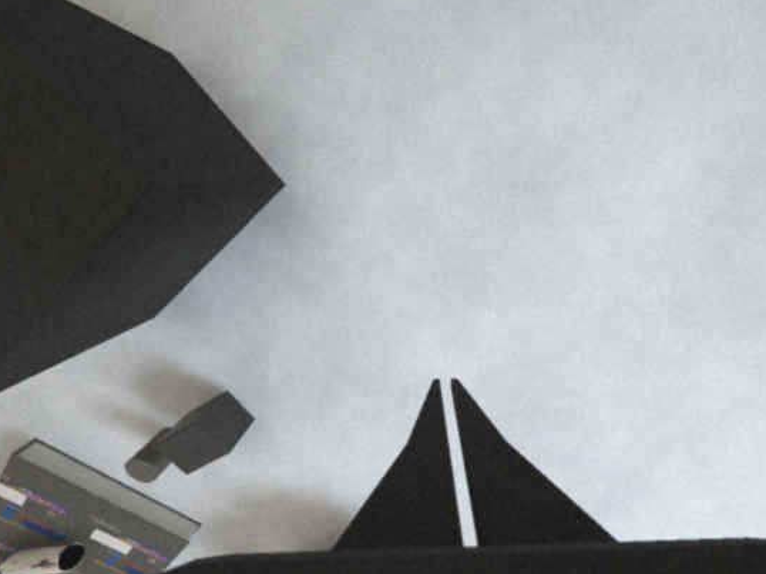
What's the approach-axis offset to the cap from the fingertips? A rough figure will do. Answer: about 5 centimetres
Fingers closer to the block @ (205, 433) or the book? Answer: the block
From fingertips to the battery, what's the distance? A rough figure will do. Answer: about 34 centimetres
